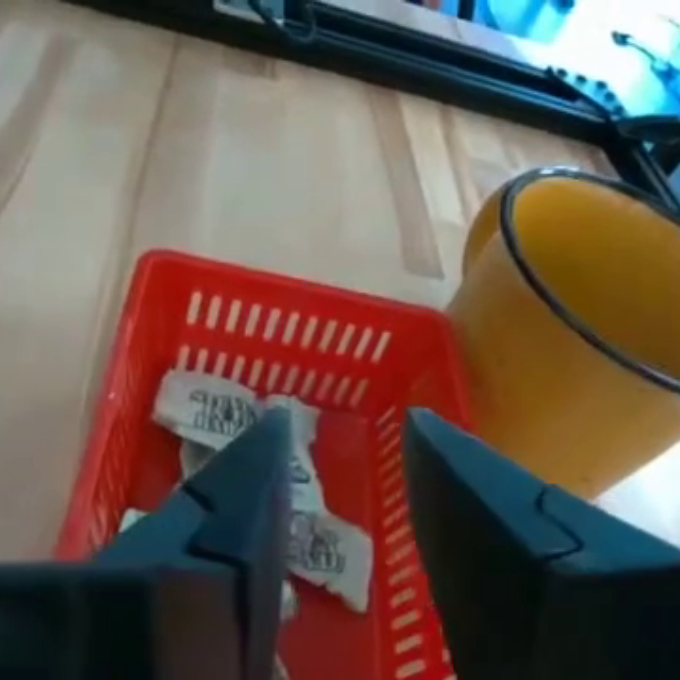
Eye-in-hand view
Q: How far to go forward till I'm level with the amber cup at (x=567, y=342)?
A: 7.8 cm
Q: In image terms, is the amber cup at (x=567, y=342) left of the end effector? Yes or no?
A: no
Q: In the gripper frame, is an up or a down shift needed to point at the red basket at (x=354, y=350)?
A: down
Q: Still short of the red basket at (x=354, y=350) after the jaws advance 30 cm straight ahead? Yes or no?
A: no
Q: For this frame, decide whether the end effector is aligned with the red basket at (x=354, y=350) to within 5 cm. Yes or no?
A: yes
